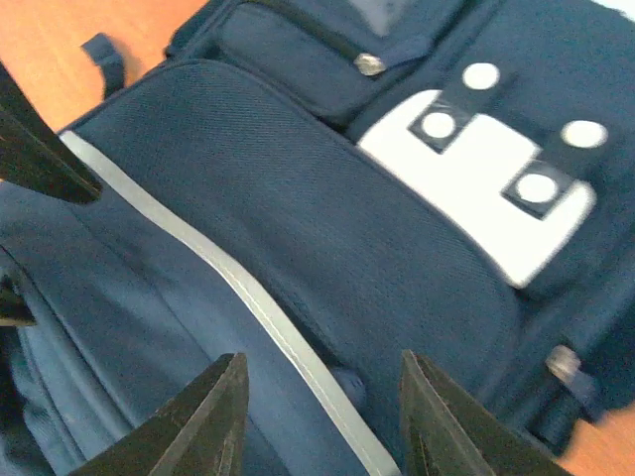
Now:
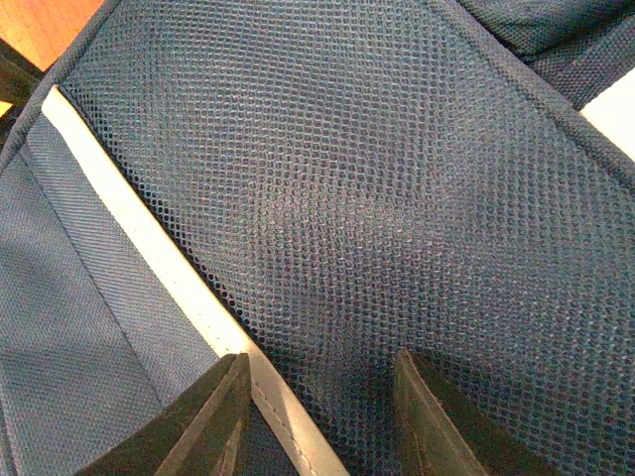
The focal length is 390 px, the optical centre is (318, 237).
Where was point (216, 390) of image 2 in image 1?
on the gripper
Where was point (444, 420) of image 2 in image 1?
on the gripper
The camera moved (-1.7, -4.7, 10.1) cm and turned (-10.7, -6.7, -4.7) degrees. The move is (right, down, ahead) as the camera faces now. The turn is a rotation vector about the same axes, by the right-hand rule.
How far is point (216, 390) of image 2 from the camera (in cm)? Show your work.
In image 1: it moves with the camera, so can't triangulate
Depth ~ 7.5 cm
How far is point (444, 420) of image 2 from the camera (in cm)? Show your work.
In image 1: it moves with the camera, so can't triangulate
Depth ~ 6.6 cm
